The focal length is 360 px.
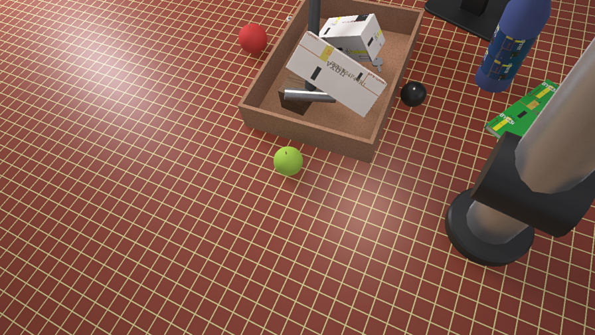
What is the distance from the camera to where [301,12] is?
926 mm

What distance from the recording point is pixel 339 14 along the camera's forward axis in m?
0.961

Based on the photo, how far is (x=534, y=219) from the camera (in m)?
0.478

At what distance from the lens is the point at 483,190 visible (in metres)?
0.494

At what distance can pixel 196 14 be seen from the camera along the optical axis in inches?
41.93

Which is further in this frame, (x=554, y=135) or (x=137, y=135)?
(x=137, y=135)

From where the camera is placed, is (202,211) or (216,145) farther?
(216,145)

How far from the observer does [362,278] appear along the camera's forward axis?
649mm

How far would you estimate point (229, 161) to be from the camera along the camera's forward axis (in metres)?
0.802

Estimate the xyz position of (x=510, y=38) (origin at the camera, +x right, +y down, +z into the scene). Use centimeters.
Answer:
(40.8, -24.7, 69.3)

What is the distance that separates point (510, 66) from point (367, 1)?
1.207ft

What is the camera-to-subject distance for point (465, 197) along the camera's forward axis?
0.666m

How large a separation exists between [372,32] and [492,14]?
378mm

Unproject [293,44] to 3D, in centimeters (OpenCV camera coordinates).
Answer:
(-1.0, -31.9, 94.5)

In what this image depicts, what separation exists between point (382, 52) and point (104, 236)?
2.499 feet

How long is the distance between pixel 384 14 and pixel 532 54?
0.362 metres

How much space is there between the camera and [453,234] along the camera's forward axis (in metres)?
0.638

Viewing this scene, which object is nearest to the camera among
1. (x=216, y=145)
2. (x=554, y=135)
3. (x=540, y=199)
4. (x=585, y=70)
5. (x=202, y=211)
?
(x=585, y=70)

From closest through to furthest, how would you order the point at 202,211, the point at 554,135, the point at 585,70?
the point at 585,70
the point at 554,135
the point at 202,211

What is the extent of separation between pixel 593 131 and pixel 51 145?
3.387ft

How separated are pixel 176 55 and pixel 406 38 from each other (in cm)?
60.9

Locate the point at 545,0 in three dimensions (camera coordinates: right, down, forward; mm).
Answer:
(432, -290, 631)
